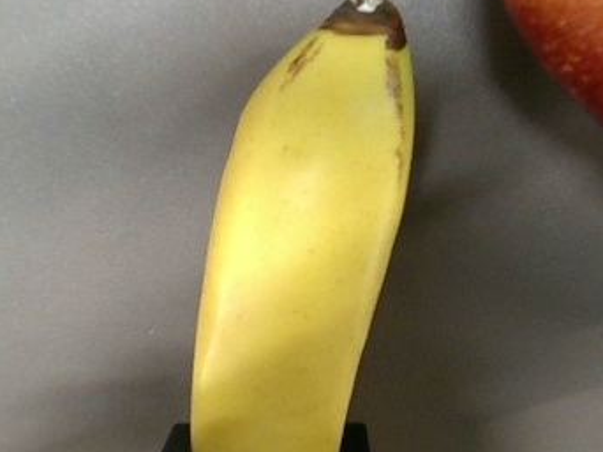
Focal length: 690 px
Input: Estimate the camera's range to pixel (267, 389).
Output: 12.9 cm
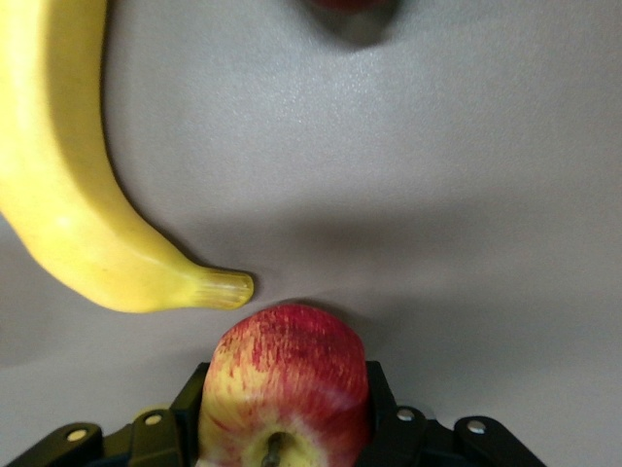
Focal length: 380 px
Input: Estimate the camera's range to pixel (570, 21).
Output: 14.5 cm
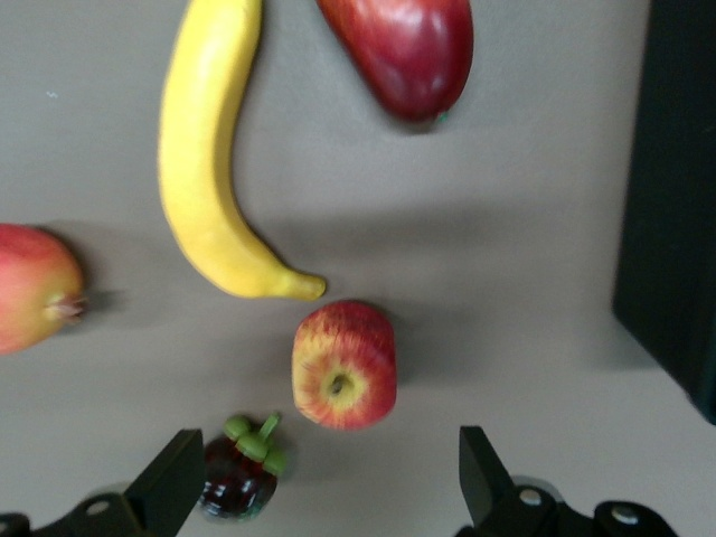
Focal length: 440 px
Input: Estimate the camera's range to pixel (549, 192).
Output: 26.9 cm
